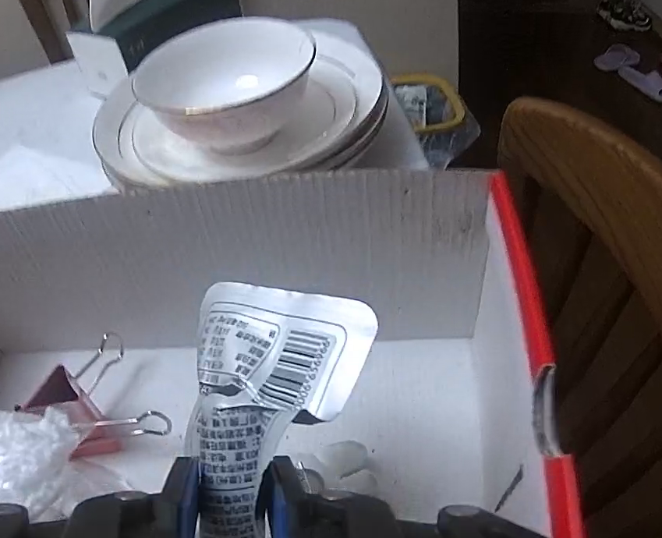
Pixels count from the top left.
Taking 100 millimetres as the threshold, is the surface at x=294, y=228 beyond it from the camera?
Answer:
Yes
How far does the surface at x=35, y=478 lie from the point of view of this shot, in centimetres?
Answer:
15.7 centimetres
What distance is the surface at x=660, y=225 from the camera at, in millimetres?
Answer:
325 millimetres
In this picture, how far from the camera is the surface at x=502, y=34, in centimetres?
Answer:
205.9 centimetres
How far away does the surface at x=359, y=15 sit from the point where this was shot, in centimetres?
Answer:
122.4 centimetres
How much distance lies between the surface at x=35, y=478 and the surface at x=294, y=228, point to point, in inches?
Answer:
5.5 inches
